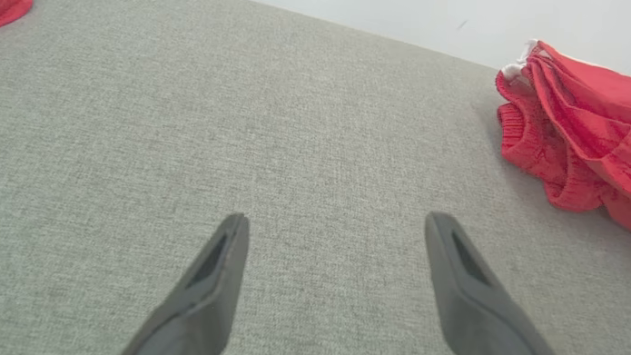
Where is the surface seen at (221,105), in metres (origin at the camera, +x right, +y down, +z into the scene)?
(-0.057, -0.043, 0.276)

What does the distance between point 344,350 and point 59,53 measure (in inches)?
9.73

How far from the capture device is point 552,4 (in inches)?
25.41

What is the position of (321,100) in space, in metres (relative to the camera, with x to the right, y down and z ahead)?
(0.005, -0.052, 0.309)

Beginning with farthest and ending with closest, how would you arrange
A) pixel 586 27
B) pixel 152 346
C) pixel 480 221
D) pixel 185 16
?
pixel 586 27
pixel 185 16
pixel 480 221
pixel 152 346

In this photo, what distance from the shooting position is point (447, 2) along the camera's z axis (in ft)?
2.12

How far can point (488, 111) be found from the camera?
373 millimetres

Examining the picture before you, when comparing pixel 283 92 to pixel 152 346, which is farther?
pixel 283 92

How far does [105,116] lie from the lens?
0.24 m

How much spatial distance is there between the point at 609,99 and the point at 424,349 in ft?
0.76

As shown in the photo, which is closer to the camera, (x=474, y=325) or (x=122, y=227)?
(x=474, y=325)

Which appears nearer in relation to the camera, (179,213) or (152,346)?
(152,346)

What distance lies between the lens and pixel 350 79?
34.9 cm

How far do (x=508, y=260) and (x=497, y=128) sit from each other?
145 millimetres

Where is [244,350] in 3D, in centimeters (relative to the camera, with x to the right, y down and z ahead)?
(-2.8, 7.0, 17.2)

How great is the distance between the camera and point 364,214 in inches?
9.28

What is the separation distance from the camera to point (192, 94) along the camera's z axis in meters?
0.28

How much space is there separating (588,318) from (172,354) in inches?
9.23

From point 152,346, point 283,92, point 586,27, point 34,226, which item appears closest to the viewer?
point 152,346

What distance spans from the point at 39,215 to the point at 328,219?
0.429 ft

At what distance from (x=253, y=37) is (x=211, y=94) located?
107 mm

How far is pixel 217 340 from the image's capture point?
85 mm

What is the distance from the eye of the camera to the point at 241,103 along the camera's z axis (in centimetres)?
28.3
